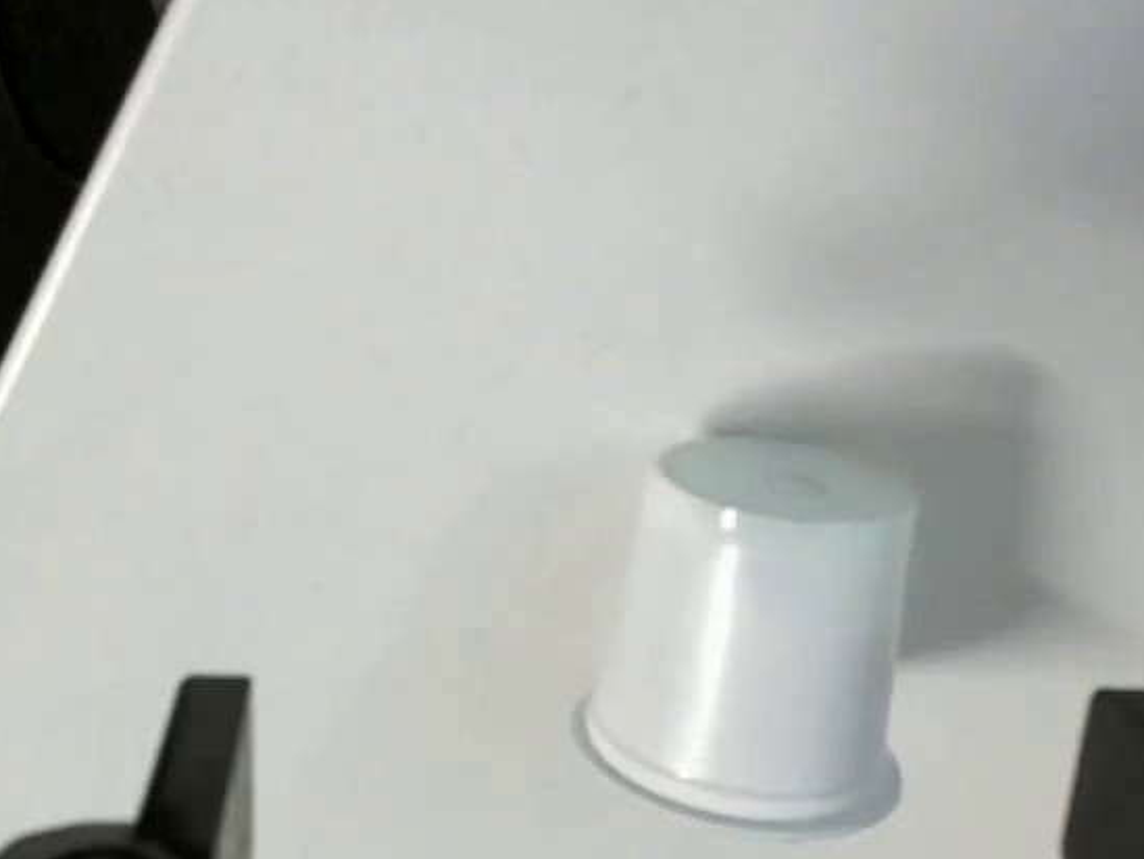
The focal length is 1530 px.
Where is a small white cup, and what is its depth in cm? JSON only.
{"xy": [734, 716], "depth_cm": 21.3}
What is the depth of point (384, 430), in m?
0.235
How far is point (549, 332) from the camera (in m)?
0.227
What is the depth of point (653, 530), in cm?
22.3
